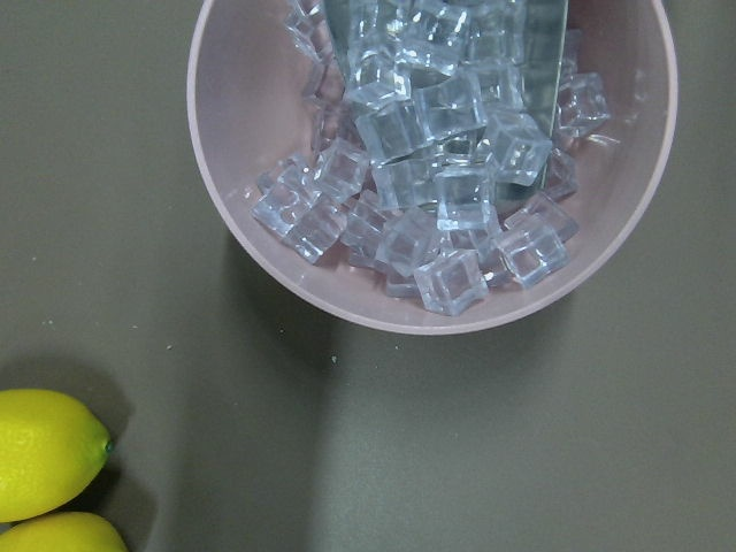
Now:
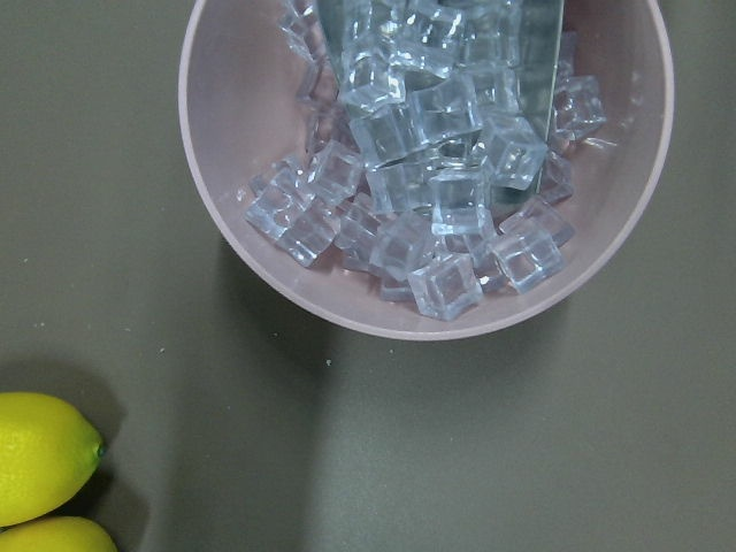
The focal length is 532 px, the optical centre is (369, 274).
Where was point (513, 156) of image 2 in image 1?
[518, 153]
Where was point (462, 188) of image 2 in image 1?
[468, 184]
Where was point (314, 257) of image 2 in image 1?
[320, 253]
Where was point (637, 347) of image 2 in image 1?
[641, 344]
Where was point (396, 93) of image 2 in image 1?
[401, 91]
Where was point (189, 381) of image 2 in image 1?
[196, 377]
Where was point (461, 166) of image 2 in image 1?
[466, 162]
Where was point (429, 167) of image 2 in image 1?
[434, 163]
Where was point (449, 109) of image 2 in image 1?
[454, 106]
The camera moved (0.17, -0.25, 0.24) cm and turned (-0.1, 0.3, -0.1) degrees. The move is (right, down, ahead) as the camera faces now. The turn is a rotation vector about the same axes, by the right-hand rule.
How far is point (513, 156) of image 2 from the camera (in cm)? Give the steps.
In image 1: (518, 153)
Lens distortion: small
Without the rotation = (518, 153) rotated by (0.1, -0.3, 0.1) degrees = (515, 152)
Parallax in y = 152 - 156 = -4 px, too small to triangulate
Depth by eye ≈ 22.4 cm
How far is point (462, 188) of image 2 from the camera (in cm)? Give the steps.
In image 1: (468, 184)
Lens distortion: small
Without the rotation = (468, 184) rotated by (0.1, -0.3, 0.1) degrees = (465, 183)
Parallax in y = 183 - 188 = -5 px, too small to triangulate
Depth by eye ≈ 22.9 cm
